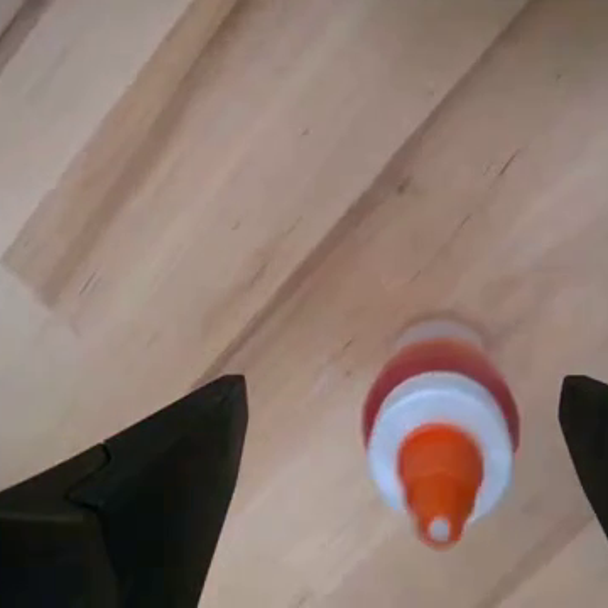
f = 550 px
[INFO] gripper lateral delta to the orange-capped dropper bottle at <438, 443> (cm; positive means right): 0.4
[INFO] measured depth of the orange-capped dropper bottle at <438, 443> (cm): 9.8
